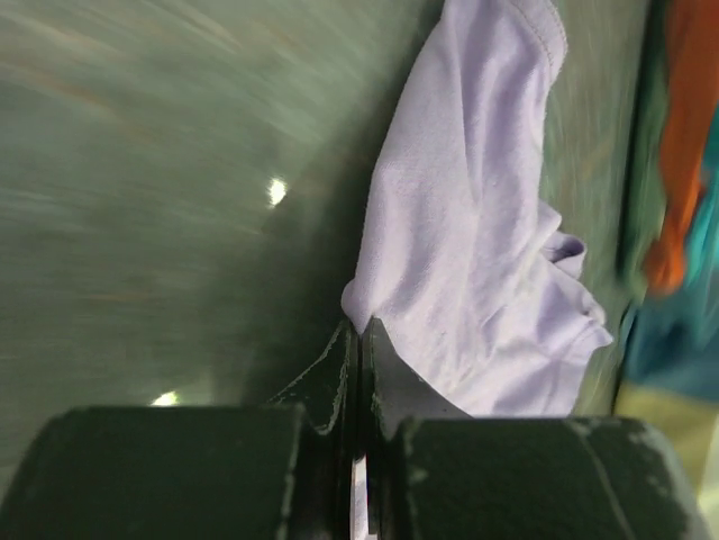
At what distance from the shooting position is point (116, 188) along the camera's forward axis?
0.11 m

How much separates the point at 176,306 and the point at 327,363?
0.05 meters

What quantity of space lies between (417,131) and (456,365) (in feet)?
0.34

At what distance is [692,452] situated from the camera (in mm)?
483

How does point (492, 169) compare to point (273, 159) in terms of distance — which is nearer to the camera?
point (273, 159)

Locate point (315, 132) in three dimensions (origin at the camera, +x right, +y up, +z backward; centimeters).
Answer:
(-1.7, 4.7, -14.8)

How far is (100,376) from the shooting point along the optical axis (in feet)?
0.38

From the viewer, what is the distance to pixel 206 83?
120 millimetres

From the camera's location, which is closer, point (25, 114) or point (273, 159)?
point (25, 114)

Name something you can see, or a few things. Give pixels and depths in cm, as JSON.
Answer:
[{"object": "lavender cloth", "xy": [472, 236], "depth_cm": 18.0}]

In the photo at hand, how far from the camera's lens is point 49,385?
108 millimetres

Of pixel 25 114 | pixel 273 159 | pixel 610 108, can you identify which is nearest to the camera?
pixel 25 114

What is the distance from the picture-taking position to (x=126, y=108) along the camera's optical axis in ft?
0.35

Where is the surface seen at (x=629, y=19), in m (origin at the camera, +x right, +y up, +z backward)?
(0.201, 0.192, -0.332)

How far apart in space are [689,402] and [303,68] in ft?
1.80

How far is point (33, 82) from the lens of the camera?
0.09 m

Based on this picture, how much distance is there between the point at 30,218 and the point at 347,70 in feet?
0.35

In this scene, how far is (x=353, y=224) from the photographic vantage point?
169 millimetres
